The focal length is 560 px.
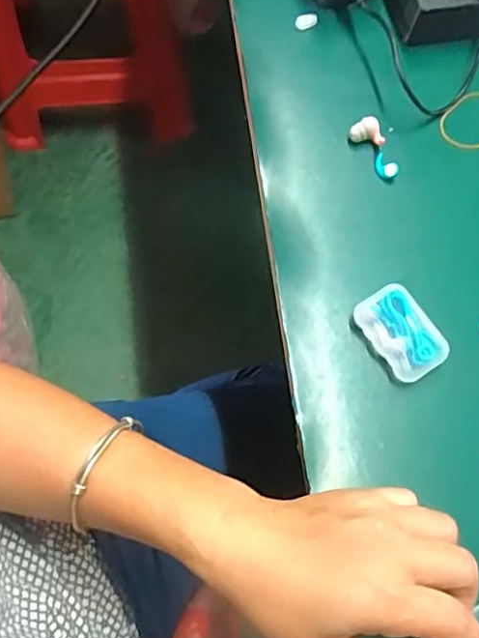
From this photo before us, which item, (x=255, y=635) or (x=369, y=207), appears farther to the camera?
(x=255, y=635)

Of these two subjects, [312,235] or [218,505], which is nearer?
[218,505]

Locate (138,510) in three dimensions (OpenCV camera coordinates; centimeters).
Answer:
(-4.7, 9.2, 26.3)

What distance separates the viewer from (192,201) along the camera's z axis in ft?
3.694

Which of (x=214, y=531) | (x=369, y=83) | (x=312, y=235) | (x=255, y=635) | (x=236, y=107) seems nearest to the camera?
(x=214, y=531)

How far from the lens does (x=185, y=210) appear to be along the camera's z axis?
112.4cm

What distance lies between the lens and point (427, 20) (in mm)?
396

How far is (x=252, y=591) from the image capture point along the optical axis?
24.6 centimetres

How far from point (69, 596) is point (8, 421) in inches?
5.06

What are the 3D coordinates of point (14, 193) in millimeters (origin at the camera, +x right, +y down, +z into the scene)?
(-455, -250, 1183)

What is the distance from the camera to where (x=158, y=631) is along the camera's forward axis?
43.5cm

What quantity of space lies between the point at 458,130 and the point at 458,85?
0.033 metres

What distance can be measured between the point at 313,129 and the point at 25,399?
25.1 cm

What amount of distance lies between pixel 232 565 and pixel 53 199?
3.443ft

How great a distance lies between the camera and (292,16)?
408 mm

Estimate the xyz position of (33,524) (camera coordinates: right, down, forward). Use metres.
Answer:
(-0.131, 0.133, 0.361)

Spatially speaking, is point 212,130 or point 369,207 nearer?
point 369,207

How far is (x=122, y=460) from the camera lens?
0.282 m

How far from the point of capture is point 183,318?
1077 mm

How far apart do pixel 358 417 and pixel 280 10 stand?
0.960 feet

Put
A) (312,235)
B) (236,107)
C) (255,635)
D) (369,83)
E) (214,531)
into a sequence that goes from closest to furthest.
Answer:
(214,531)
(312,235)
(369,83)
(255,635)
(236,107)

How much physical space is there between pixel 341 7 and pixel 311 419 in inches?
11.84

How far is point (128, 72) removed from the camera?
1099 millimetres
